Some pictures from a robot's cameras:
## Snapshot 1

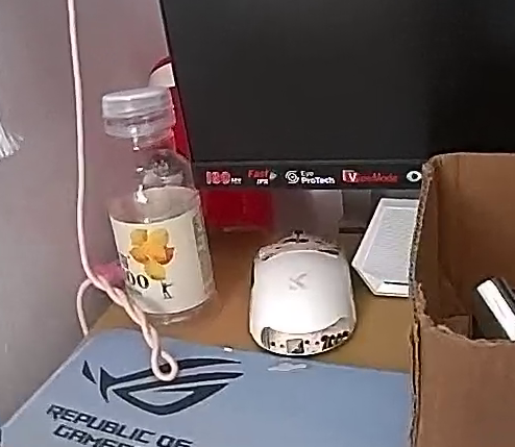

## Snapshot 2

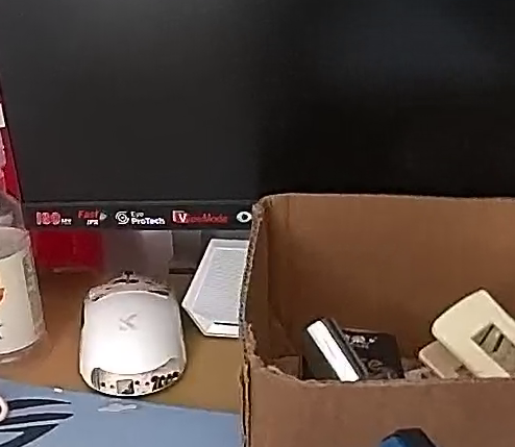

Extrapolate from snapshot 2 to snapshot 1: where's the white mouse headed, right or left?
Right.
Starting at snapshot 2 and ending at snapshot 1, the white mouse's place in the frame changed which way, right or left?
Right.
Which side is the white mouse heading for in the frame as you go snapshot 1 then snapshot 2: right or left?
Left.
